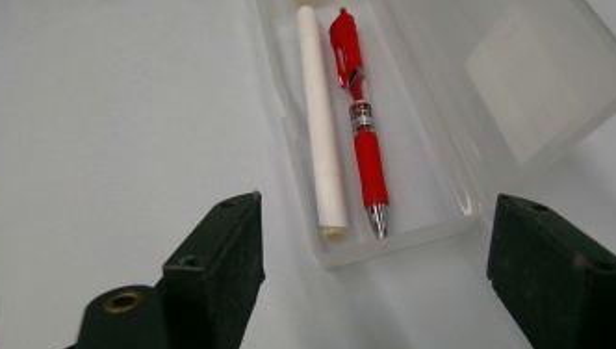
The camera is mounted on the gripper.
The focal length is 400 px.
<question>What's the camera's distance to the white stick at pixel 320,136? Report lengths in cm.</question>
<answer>About 20.5 centimetres</answer>
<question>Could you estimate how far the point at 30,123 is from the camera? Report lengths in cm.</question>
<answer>About 25.1 centimetres</answer>
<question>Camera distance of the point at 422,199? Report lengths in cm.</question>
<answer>About 18.5 centimetres</answer>
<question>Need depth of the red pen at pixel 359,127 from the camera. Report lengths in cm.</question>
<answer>About 19.8 centimetres</answer>
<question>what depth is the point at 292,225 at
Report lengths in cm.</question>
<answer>About 19.0 centimetres</answer>
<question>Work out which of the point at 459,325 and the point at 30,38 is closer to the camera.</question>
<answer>The point at 459,325</answer>
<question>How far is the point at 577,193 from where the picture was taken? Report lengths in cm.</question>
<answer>About 17.4 centimetres</answer>
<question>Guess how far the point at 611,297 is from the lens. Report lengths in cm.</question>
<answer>About 6.3 centimetres</answer>
